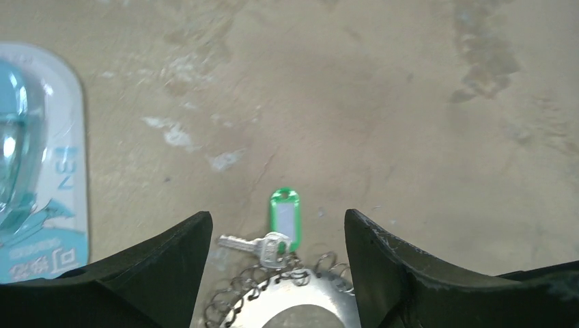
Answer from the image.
1. How far does the point at (x=200, y=309) lie from the point of view of this shot?
Options: 33 cm | 52 cm | 20 cm | 13 cm
20 cm
2. Camera-to-point at (x=447, y=144) range?
Options: 18 cm | 29 cm | 11 cm
29 cm
3. how about the point at (x=110, y=304), is it farther than 10 cm from the camera
Options: No | Yes
No
4. Q: distance between the point at (x=147, y=187) and the point at (x=145, y=29)?
Options: 7 cm | 4 cm | 2 cm | 11 cm
11 cm
5. I need to know which is nearer the camera, the point at (x=546, y=93) or the point at (x=157, y=186).
Options: the point at (x=157, y=186) | the point at (x=546, y=93)
the point at (x=157, y=186)
6. How much distance lies between the point at (x=447, y=144) and the point at (x=200, y=309), point to point?
Options: 41 cm | 26 cm
26 cm
7. What depth would a depth sensor at the camera report for the point at (x=147, y=187)?
Options: 41 cm | 20 cm
20 cm
8. Tell me the distance from the camera to the point at (x=145, y=29).
Options: 100 cm | 21 cm | 219 cm | 45 cm
21 cm
